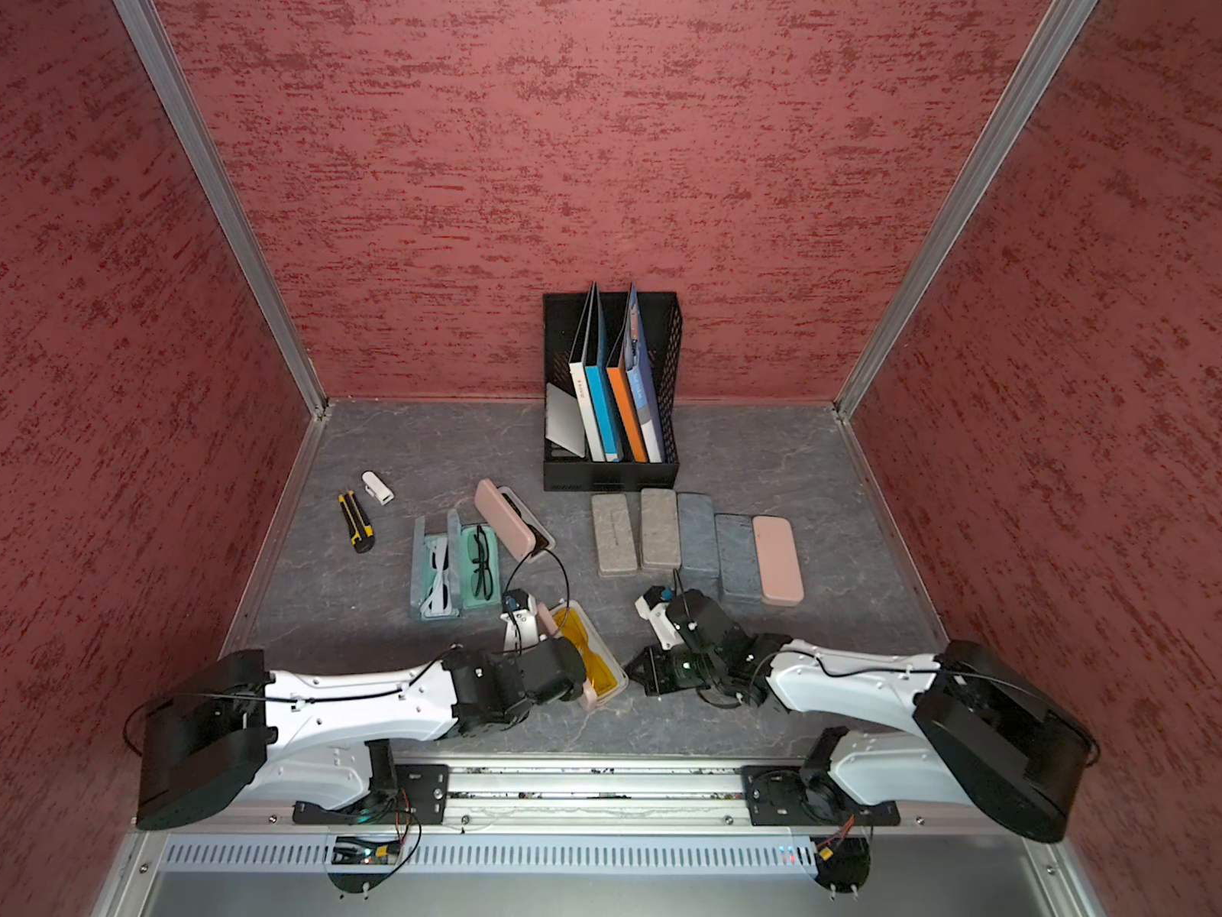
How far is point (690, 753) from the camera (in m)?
0.794
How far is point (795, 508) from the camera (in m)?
1.065
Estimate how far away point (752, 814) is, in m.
0.741
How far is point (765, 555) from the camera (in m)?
0.964
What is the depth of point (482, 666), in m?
0.599
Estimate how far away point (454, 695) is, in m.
0.555
